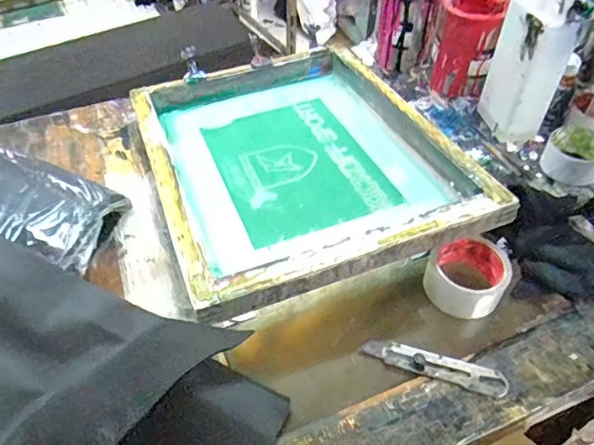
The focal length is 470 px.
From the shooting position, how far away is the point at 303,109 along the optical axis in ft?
2.681

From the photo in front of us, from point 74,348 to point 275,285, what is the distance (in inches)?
8.80

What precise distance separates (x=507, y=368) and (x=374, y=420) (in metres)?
0.162

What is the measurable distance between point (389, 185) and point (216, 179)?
0.814ft

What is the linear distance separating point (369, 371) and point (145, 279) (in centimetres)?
30.2

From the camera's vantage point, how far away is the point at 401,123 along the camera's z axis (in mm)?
730

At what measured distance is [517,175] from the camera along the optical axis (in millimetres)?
721

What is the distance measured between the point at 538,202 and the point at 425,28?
41.0cm

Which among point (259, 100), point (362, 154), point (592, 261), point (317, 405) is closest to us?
point (317, 405)

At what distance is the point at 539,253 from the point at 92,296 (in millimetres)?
555

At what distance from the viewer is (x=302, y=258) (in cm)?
51.9

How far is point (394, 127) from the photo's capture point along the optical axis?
73.6 cm

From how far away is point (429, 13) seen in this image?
850mm

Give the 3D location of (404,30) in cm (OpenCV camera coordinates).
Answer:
(19.8, -35.4, 87.1)

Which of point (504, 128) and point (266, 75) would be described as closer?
point (504, 128)

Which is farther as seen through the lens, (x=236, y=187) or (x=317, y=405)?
(x=236, y=187)

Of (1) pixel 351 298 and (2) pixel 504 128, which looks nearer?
(1) pixel 351 298

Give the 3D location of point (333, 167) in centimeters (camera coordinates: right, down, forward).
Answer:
(5.4, -8.1, 69.8)

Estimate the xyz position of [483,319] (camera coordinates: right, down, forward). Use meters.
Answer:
(0.222, 0.115, 0.563)

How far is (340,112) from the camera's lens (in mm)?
795

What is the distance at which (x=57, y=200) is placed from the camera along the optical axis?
1.962 feet

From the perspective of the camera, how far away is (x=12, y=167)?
2.074ft

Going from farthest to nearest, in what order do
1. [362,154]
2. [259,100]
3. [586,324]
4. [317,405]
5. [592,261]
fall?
[259,100] → [362,154] → [592,261] → [586,324] → [317,405]
